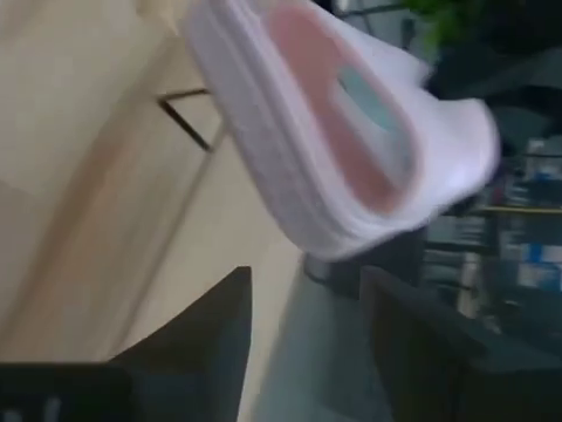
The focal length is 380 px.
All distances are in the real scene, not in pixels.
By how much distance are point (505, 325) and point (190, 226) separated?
3175mm

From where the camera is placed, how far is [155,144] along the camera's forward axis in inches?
18.62

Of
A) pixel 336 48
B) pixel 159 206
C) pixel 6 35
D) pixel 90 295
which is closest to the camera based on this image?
pixel 336 48

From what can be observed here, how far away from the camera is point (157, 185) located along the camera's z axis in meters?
0.48

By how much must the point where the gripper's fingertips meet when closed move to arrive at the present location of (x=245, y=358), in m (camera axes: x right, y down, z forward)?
(-0.018, 0.019, -0.011)

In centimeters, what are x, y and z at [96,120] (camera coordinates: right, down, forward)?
(-20.0, -9.9, 40.8)

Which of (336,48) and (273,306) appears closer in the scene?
(336,48)

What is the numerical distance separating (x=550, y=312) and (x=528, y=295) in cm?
17.9

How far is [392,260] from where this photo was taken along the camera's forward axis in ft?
7.63

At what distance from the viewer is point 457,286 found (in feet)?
8.20

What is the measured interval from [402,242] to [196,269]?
85.38 inches

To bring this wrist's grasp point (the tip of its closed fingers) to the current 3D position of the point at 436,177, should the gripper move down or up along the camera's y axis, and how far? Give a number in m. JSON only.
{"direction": "up", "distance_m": 0.030}

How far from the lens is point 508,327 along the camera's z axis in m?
2.86

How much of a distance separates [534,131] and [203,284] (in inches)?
10.83

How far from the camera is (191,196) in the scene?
0.34 m

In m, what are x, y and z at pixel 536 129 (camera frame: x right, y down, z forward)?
(0.139, -0.044, 0.206)

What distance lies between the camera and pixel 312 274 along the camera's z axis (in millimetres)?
2342

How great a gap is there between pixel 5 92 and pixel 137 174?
0.506 feet

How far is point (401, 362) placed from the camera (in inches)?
3.22

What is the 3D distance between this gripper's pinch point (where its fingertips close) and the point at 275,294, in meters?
0.35

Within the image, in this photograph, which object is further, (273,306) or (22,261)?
(273,306)

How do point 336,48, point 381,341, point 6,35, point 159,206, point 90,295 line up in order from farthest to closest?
point 159,206, point 90,295, point 6,35, point 336,48, point 381,341

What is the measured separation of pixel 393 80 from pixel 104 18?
39.5 cm

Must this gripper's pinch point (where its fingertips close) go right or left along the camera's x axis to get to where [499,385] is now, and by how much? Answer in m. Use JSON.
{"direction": "right", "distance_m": 0.021}

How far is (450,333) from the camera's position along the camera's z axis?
0.221 feet

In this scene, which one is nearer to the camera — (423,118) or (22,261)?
(423,118)

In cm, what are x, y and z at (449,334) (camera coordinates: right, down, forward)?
(3.0, 2.2, 6.7)
